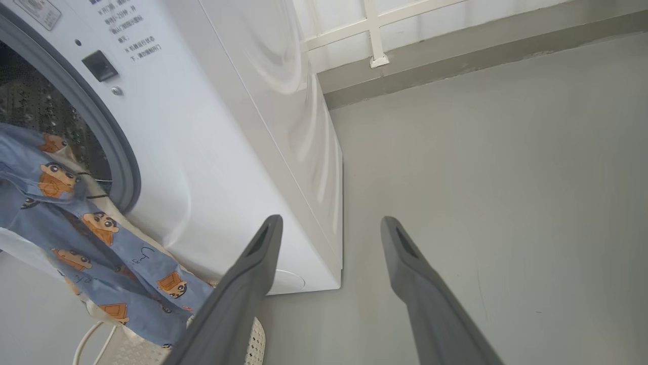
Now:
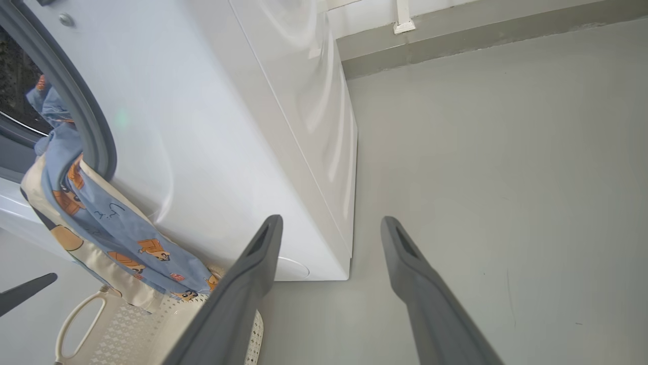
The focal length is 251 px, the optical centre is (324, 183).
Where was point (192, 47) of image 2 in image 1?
[215, 110]
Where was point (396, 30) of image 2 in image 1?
[372, 65]
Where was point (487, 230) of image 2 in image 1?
[458, 237]
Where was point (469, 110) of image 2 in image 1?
[439, 133]
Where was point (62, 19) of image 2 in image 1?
[113, 90]
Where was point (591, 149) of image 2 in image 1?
[542, 161]
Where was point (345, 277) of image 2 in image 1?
[337, 286]
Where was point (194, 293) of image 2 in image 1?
hidden
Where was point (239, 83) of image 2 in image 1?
[247, 132]
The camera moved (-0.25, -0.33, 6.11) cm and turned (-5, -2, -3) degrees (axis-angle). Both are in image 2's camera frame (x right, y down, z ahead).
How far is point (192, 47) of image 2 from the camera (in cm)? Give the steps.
Match in image 1: (215, 110)
Lens distortion: small
Without the rotation = (215, 110) rotated by (5, 2, 3) degrees = (227, 81)
Shift in x = 227 - 192 = 35 px
Pixels from centre = 227 - 324 = -97 px
Depth = (focal length · move right - pixels from centre · move ahead) / shift = (251 · (-0.25) - (-97) · 6.11) / 35 = (-62.75 - (-592.67)) / 35 = 529.92 / 35 = 15.1 cm
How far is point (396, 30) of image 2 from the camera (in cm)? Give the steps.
Match in image 1: (372, 65)
Lens distortion: small
Without the rotation = (372, 65) rotated by (5, 2, 3) degrees = (391, 39)
Shift in y = 39 - 30 = 9 px, too small to triangulate
Depth ≈ 83.7 cm
